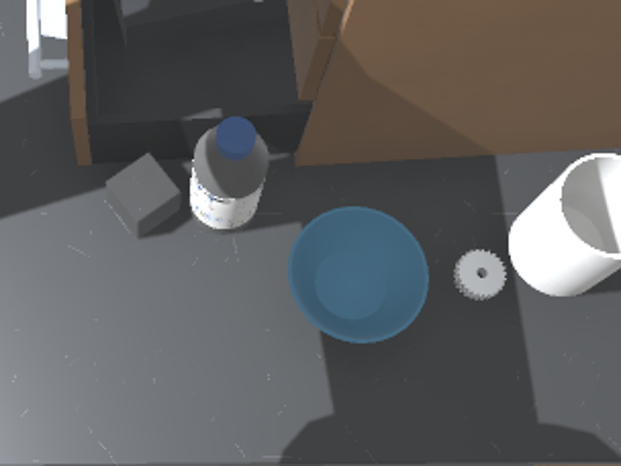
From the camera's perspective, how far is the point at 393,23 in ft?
2.320

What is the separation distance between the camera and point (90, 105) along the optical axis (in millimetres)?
830

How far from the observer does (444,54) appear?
76.1cm

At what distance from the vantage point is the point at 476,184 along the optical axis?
37.65 inches

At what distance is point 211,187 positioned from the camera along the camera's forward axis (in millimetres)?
809

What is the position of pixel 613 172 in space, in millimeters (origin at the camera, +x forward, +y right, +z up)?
(877, 242, 49)

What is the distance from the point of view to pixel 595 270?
860 mm

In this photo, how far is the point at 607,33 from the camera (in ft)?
2.503

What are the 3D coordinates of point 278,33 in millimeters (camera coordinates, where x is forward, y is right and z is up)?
(965, -29, 183)

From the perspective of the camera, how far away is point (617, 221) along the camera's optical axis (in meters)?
0.920

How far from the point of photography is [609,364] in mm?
922
